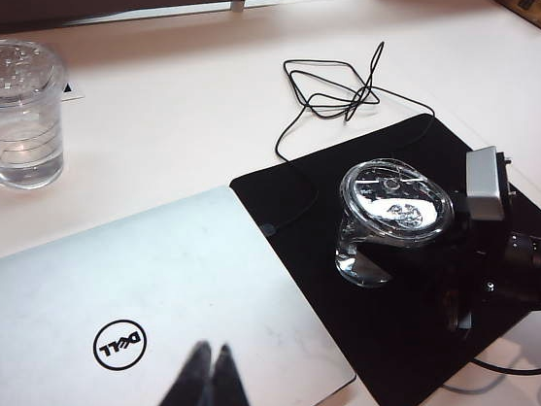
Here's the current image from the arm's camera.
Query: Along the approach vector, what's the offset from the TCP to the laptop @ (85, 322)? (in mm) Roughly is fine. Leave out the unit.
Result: 193
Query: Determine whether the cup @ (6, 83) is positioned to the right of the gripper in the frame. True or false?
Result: false
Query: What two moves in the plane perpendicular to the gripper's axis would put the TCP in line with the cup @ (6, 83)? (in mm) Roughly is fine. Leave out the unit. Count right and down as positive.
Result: -204, 27
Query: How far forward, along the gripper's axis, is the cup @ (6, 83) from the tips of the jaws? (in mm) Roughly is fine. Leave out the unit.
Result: 300
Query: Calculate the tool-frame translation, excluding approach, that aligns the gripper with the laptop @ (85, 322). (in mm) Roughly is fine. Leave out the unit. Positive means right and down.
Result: -131, 192
